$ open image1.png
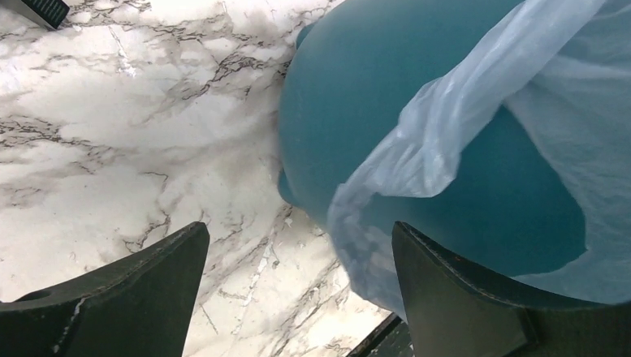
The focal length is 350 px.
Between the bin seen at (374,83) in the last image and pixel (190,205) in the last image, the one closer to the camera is the bin seen at (374,83) in the last image.
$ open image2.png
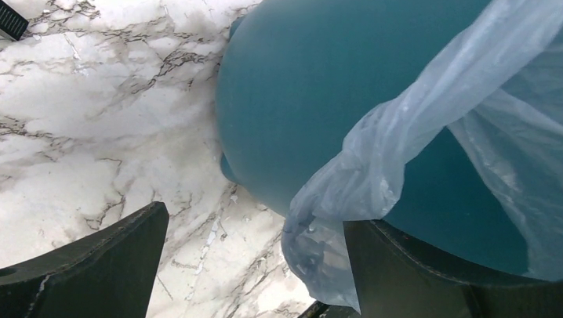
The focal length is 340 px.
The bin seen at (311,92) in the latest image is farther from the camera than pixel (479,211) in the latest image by 4.4cm.
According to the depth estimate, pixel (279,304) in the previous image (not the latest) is 30.1cm from the camera.
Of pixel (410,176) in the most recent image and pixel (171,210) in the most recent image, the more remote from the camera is pixel (171,210) in the most recent image.
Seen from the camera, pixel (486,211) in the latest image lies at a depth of 11.7cm.
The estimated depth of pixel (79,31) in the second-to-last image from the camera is 18.9cm.
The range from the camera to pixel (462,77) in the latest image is 10.4cm.
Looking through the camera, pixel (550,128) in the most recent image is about 10.3cm away.
